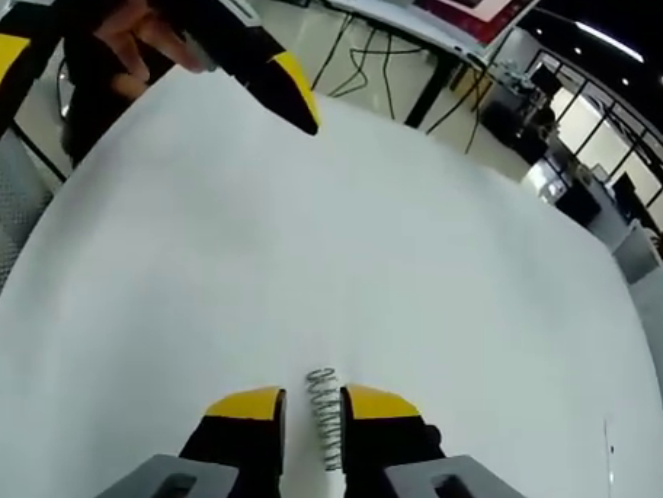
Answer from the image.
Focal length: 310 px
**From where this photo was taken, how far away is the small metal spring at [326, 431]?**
0.134 m

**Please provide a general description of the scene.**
The view looks across a white tabletop in an indoor space that resembles an office or a laboratory. Gripper fingers are positioned at the bottom of the image, and a hand is visible near another black and yellow device at the upper left. In the background, there are dangling cables, desks and a bright windowed or glazed area.

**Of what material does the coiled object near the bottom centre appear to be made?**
The coiled object appears to be made of metal wire.

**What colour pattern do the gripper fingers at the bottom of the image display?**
The gripper fingers are black with yellow sections along their upper edges.

